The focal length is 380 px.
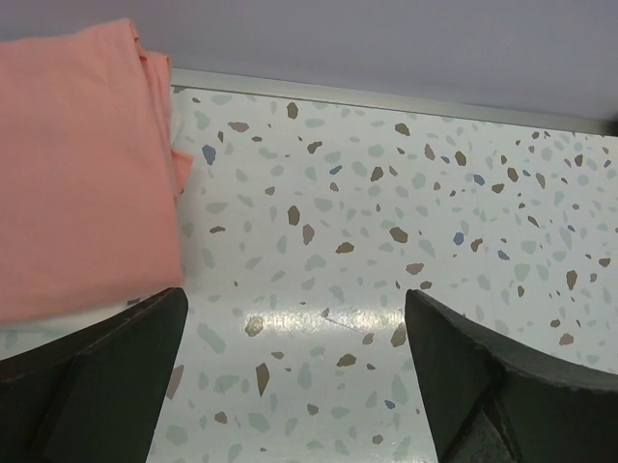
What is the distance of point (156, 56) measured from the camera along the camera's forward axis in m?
0.323

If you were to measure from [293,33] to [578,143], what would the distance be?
0.399 m

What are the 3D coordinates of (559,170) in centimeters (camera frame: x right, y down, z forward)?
(30.9, -8.2, 47.2)

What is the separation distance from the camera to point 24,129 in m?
0.282

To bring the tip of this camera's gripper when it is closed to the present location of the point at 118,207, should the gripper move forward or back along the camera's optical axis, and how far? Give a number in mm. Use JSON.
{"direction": "forward", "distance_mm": 137}

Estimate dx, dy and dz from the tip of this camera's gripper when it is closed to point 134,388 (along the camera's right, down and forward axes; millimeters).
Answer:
(-42, 18, -44)

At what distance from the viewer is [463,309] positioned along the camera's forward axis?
39.1 centimetres

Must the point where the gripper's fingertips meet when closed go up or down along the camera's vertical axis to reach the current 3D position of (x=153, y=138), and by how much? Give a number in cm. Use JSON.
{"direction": "up", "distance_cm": 10.1}

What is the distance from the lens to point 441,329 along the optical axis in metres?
0.107

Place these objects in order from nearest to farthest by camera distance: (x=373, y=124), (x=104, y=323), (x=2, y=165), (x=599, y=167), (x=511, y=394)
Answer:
(x=511, y=394) → (x=104, y=323) → (x=2, y=165) → (x=373, y=124) → (x=599, y=167)

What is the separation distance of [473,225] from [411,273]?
0.099m

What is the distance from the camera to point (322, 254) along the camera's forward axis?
1.217 feet

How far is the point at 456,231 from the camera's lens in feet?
1.356

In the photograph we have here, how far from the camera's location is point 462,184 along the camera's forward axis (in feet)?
1.416

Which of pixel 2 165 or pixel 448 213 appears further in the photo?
pixel 448 213

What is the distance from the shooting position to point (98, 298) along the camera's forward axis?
10.81 inches

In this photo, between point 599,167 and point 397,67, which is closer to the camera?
point 397,67

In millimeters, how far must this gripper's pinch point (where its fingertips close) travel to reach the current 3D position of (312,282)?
215

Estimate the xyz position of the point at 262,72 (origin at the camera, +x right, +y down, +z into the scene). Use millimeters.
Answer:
(-59, -180, 417)

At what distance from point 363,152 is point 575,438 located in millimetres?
377

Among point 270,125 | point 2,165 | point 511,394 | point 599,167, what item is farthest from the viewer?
point 599,167

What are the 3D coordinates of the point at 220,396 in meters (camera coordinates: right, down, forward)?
(-0.080, 0.138, 0.317)

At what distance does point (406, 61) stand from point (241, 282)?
29.4 cm

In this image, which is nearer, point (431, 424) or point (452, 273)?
point (431, 424)

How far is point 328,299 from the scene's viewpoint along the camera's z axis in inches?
14.21

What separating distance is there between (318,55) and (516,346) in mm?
378

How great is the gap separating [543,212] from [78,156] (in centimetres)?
48.4
